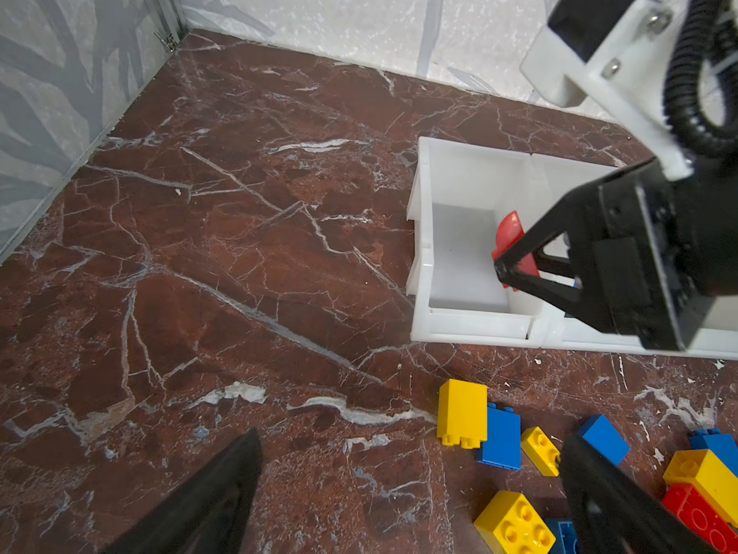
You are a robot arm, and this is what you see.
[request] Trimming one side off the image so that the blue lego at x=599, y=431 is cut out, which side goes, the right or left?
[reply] right
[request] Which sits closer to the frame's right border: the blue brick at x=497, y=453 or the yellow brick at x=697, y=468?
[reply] the yellow brick
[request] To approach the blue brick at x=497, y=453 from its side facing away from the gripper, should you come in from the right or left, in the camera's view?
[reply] right
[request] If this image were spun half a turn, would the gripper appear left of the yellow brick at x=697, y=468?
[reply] no
